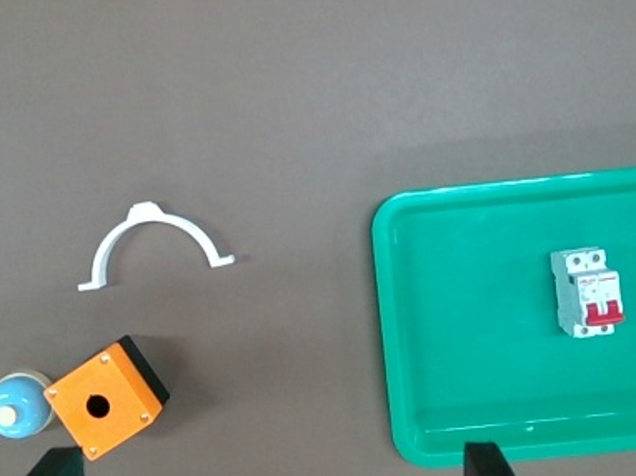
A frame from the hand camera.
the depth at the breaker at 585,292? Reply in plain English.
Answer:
The camera is separated from the breaker at 585,292 by 55.5 centimeters.
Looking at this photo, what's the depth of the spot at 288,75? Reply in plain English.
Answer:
The range from the camera to the spot at 288,75 is 61.1 centimeters.
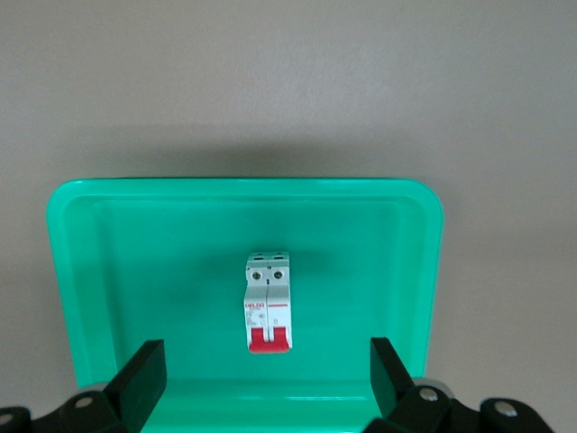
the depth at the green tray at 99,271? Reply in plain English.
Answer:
The camera is separated from the green tray at 99,271 by 32.8 centimeters.
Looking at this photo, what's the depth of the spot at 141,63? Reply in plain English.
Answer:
The range from the camera to the spot at 141,63 is 28.2 centimeters.
